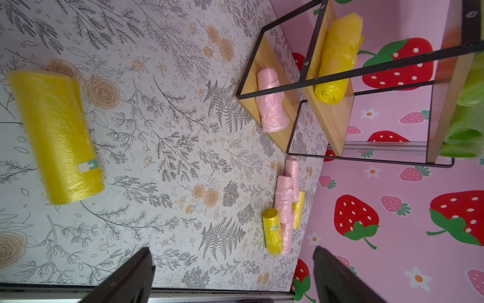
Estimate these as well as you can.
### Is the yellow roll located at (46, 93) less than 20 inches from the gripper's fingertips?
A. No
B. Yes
B.

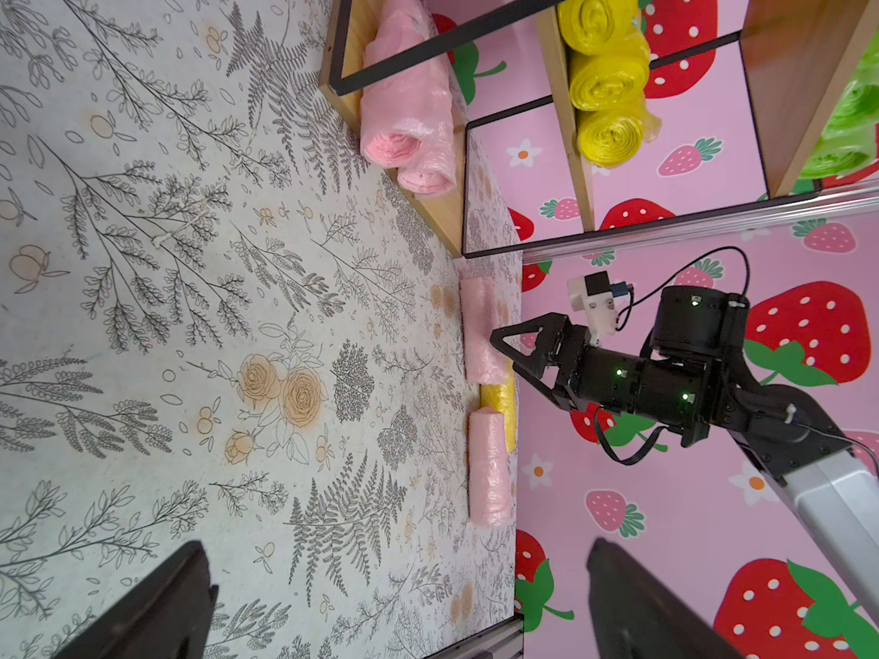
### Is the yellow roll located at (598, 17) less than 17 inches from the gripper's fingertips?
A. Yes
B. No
A.

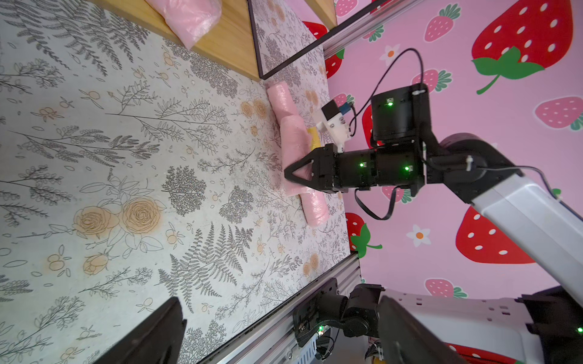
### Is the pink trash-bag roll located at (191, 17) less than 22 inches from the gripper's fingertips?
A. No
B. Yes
B.

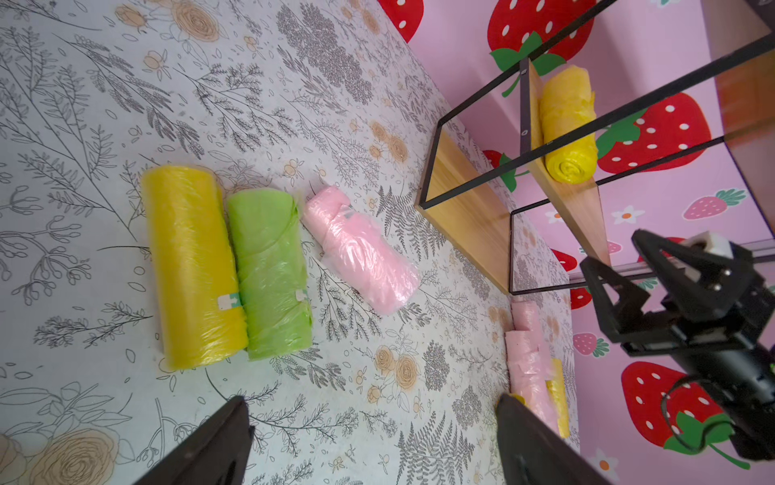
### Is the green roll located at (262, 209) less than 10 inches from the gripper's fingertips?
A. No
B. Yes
B.

